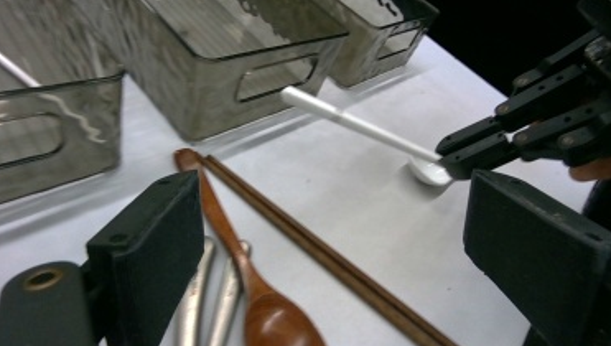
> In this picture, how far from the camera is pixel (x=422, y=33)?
44.2cm
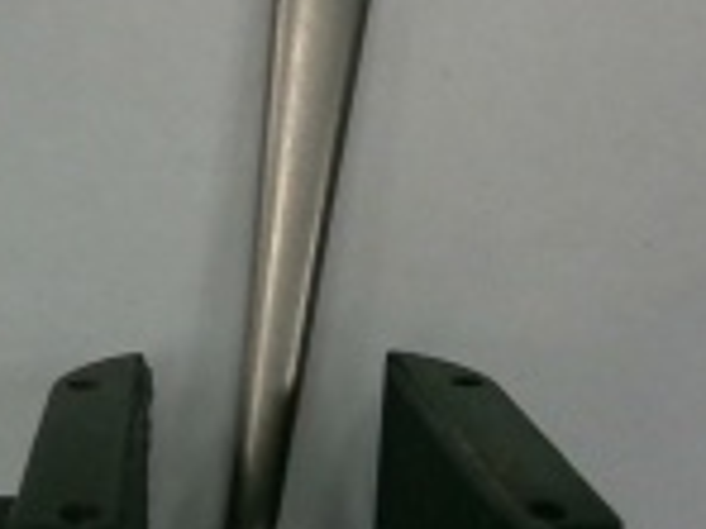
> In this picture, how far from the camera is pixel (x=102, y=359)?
11.0cm
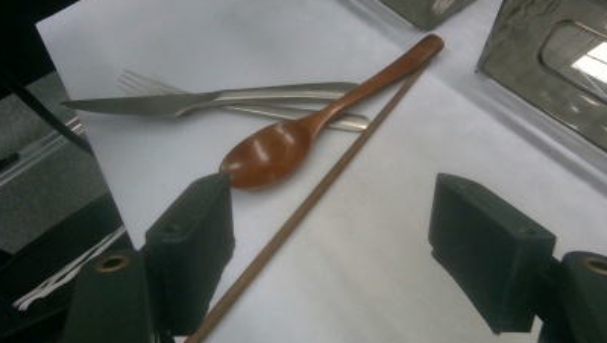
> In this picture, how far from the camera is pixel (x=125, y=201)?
23.2cm
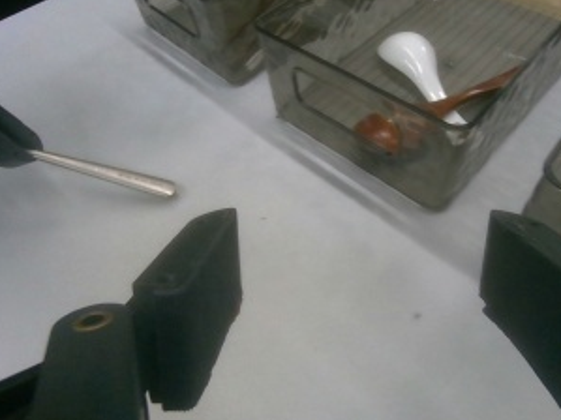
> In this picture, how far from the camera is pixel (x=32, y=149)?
28.4cm
